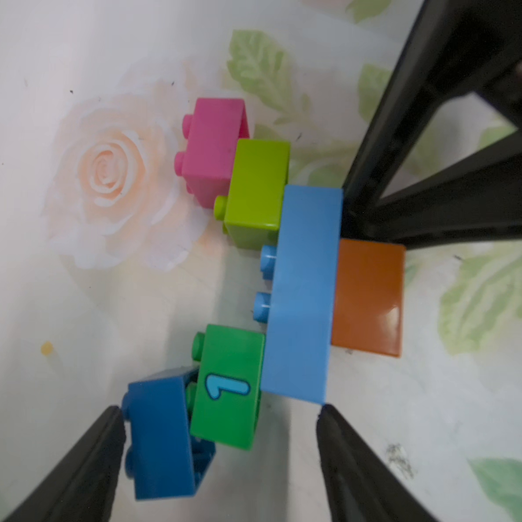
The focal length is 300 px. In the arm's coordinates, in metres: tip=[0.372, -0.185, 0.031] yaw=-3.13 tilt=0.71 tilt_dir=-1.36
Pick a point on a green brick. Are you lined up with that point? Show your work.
Green brick: pixel (228, 384)
Going straight down, the gripper lands at: (223, 423)
Gap right in the picture ≈ 0.003 m
Gap up in the picture ≈ 0.011 m
Picture right, in the arm's axes = (cos(yaw), sin(yaw)) = (cos(-3.13), sin(-3.13)) = (-1.000, -0.012)
Picture up, in the arm's axes = (-sin(yaw), cos(yaw)) = (0.012, -1.000)
Move = gap right × picture right + gap up × picture up = 0.003 × (-1.000, -0.012) + 0.011 × (0.012, -1.000) = (-0.003, -0.011) m
New position = tip + move = (0.372, -0.185) + (-0.003, -0.011) = (0.369, -0.196) m
Distance to move = √((-0.003)² + (-0.011)²) = 0.011 m
Lined up (within 0.02 m)? 0.011 < 0.02, so yes
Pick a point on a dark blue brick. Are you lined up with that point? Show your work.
Dark blue brick: pixel (162, 444)
Going straight down, the gripper lands at: (223, 423)
Gap right in the picture ≈ -0.019 m
Gap up in the picture ≈ -0.006 m
Picture right, in the arm's axes = (cos(yaw), sin(yaw)) = (cos(-3.13), sin(-3.13)) = (-1.000, -0.012)
Picture up, in the arm's axes = (-sin(yaw), cos(yaw)) = (0.012, -1.000)
Move = gap right × picture right + gap up × picture up = -0.019 × (-1.000, -0.012) + (-0.006) × (0.012, -1.000) = (0.019, 0.006) m
New position = tip + move = (0.372, -0.185) + (0.019, 0.006) = (0.391, -0.179) m
Distance to move = √(0.019² + 0.006²) = 0.01992 m
Lined up (within 0.02 m)? 0.01992 < 0.02, so yes
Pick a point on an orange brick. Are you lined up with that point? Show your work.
Orange brick: pixel (368, 298)
Going straight down, the gripper lands at: (223, 423)
Gap right in the picture ≈ 0.046 m
Gap up in the picture ≈ 0.035 m
Picture right, in the arm's axes = (cos(yaw), sin(yaw)) = (cos(-3.13), sin(-3.13)) = (-1.000, -0.012)
Picture up, in the arm's axes = (-sin(yaw), cos(yaw)) = (0.012, -1.000)
Move = gap right × picture right + gap up × picture up = 0.046 × (-1.000, -0.012) + 0.035 × (0.012, -1.000) = (-0.046, -0.036) m
New position = tip + move = (0.372, -0.185) + (-0.046, -0.036) = (0.326, -0.221) m
Distance to move = √((-0.046)² + (-0.036)²) = 0.058 m
Lined up (within 0.02 m)? 0.058 ≥ 0.02, so no
